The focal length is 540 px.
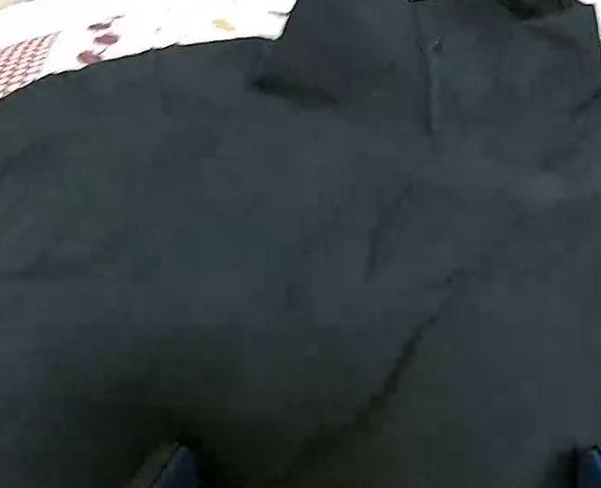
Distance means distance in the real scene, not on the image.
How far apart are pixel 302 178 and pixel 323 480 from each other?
126 mm

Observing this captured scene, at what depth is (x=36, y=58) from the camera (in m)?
0.305

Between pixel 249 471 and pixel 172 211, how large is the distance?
101 mm

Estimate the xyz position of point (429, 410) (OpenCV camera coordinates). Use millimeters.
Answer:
(33, 43, 132)

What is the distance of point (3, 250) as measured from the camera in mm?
176

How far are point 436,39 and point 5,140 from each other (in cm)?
24.6

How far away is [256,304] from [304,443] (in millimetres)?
48

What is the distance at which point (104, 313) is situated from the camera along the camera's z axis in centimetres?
15.8

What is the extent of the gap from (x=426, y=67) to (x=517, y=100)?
6.2 cm

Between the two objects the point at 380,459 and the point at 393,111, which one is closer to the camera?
the point at 380,459

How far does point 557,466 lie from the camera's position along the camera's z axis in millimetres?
116

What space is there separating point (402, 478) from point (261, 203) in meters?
0.116

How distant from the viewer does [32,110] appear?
226 mm

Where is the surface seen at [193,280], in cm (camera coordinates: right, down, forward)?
(-3.4, 1.1, 16.9)

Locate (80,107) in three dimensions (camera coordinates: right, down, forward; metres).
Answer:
(-0.102, -0.063, 0.228)

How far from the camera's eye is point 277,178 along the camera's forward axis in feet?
0.711

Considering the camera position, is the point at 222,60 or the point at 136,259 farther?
the point at 222,60

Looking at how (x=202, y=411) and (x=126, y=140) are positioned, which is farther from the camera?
(x=126, y=140)

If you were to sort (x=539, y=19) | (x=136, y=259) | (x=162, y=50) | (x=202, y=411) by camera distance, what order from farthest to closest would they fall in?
(x=539, y=19)
(x=162, y=50)
(x=136, y=259)
(x=202, y=411)

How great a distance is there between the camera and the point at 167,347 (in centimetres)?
15.0

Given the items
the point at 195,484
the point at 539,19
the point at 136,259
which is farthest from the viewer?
the point at 539,19

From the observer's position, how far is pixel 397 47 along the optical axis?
28.6cm

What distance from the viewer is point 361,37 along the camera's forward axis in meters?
0.279
